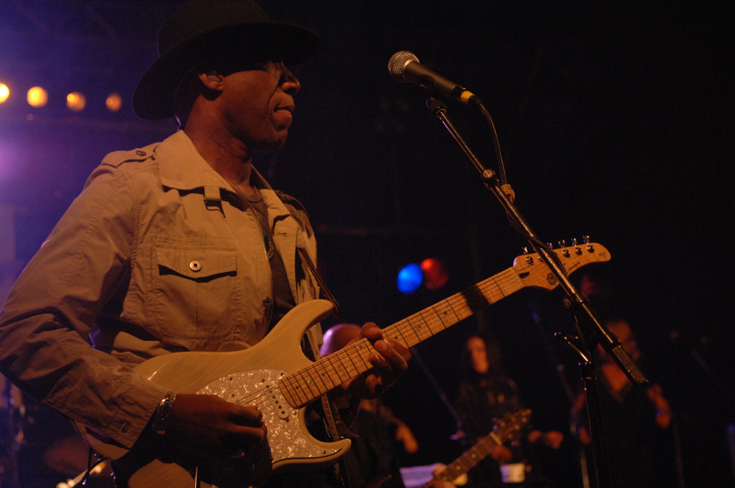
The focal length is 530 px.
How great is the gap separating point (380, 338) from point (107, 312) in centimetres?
115

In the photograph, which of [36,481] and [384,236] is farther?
[384,236]

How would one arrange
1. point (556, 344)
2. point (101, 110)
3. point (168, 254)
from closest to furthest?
point (168, 254)
point (101, 110)
point (556, 344)

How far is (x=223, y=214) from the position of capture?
249cm

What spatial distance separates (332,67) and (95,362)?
7172 mm

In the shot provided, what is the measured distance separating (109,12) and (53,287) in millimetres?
6460

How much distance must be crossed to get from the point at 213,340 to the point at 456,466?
4.07m

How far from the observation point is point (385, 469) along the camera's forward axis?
11.8 feet

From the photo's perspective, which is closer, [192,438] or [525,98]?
[192,438]

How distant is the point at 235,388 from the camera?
207 cm

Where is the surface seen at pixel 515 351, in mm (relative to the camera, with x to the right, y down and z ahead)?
(2699, 1960, 9727)

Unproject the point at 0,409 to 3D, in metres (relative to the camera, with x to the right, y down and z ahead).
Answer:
(-4.41, 1.99, 6.38)

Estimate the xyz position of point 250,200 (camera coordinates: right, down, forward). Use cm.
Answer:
(-61, -23, 280)

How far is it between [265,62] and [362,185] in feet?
23.0

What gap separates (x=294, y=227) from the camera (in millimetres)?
2832

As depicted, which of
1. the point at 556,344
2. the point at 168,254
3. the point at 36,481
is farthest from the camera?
the point at 556,344

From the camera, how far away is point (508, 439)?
5.91 metres

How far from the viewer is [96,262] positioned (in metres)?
2.07

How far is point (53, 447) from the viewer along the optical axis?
6133 mm

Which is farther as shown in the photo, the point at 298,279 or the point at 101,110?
the point at 101,110

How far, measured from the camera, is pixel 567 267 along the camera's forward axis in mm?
2490

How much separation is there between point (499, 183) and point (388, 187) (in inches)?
305

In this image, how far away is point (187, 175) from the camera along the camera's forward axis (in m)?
2.47
